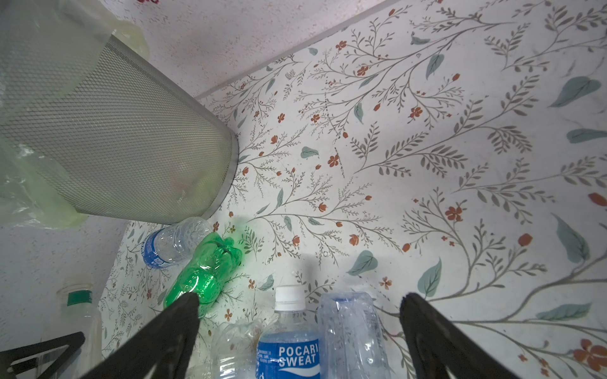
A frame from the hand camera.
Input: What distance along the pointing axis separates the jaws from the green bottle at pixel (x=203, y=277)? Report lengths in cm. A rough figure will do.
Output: 14 cm
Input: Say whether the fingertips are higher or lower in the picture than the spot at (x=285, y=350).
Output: higher
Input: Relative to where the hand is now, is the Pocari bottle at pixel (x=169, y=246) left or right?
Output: left
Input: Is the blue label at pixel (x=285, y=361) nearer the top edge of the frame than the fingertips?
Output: no
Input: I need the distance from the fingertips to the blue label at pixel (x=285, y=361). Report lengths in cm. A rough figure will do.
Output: 12 cm
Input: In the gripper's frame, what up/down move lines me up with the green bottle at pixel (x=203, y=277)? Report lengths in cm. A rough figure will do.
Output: down: 14 cm
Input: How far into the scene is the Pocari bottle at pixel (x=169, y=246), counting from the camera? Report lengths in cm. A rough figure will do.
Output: 34 cm
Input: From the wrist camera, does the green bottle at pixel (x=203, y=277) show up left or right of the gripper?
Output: left
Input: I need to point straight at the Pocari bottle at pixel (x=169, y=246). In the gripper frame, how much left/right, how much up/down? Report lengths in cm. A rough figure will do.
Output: left: 21 cm, then down: 14 cm
